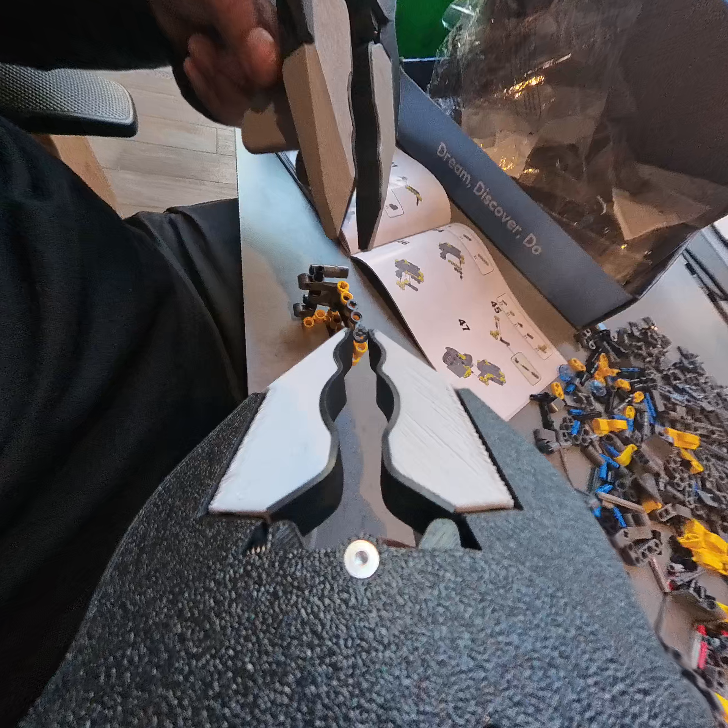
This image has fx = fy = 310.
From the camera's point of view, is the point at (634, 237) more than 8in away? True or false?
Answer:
True
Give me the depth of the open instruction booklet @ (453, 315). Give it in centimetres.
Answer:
It's roughly 25.9cm from the lens.
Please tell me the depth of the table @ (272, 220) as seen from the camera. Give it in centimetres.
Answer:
Looks like 25.3cm.
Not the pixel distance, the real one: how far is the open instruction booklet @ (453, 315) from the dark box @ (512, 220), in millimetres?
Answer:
Close to 125mm.
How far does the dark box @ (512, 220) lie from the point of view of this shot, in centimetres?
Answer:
It's about 29.6cm away.
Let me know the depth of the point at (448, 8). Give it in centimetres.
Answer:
That's 29.9cm.
